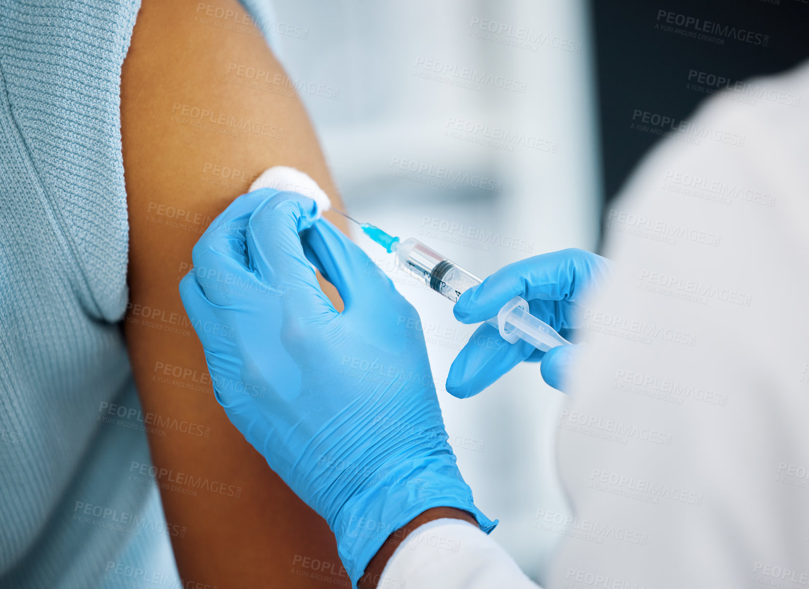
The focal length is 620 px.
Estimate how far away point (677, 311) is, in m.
0.173
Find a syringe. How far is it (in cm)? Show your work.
Location: (460, 283)
Opposite edges: (332, 208), (563, 344)
Apparent size = √((563 - 332)² + (344 - 208)²) = 268 px
Real size ≈ 12.5 cm
Distance from the camera = focal length · real size / apparent size = 620 · 12.5 / 268 = 28.9 cm
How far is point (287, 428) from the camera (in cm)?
25.8
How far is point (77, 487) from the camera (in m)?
0.293
